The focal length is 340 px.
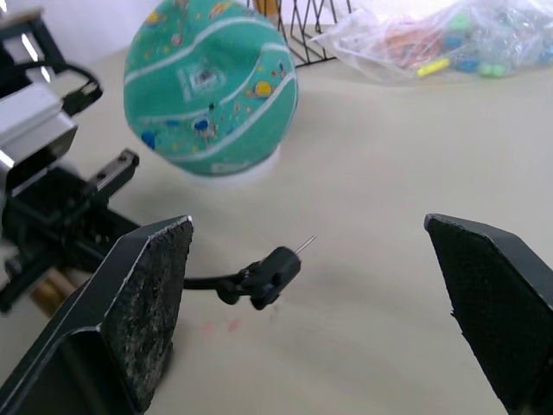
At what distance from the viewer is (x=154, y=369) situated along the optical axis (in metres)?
0.072

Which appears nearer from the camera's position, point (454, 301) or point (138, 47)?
point (454, 301)

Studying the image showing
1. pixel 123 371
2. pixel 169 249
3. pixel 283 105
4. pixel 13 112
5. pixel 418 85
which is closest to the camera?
pixel 123 371

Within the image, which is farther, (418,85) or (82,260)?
(418,85)

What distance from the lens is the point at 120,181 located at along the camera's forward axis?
0.218 metres

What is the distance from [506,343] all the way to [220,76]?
26.7 cm

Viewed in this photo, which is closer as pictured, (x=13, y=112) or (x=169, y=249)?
(x=169, y=249)

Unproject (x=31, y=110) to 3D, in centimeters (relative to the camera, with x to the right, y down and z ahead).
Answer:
(-11.3, -4.3, 15.1)

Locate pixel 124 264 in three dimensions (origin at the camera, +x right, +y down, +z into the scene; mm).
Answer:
(-30, 12, 65)

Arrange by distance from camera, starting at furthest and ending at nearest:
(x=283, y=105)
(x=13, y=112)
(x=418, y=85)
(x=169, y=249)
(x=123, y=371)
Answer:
(x=418, y=85), (x=283, y=105), (x=13, y=112), (x=169, y=249), (x=123, y=371)

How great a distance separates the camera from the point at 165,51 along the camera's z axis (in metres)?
0.285

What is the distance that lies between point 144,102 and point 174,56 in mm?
47

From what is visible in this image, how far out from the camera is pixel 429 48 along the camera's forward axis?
1.524 feet

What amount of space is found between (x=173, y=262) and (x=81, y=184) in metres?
0.143

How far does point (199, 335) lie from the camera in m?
0.221

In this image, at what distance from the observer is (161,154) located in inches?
11.64

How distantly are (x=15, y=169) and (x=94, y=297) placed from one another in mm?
136

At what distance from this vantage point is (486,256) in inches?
2.86

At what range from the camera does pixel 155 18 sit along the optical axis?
0.289 m

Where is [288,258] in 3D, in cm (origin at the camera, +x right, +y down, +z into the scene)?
(0.5, 2.8, 17.2)

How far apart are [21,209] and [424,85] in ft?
1.479

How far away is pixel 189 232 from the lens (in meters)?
0.100

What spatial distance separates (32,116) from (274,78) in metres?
0.176
